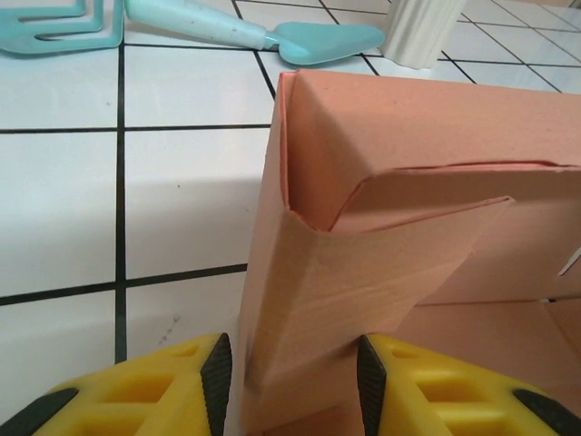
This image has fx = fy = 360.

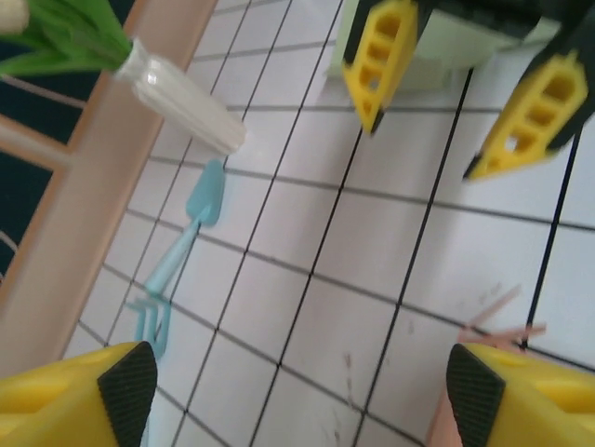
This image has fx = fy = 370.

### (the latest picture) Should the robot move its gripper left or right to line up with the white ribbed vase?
Left.

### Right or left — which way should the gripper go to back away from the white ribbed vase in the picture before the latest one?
Left.

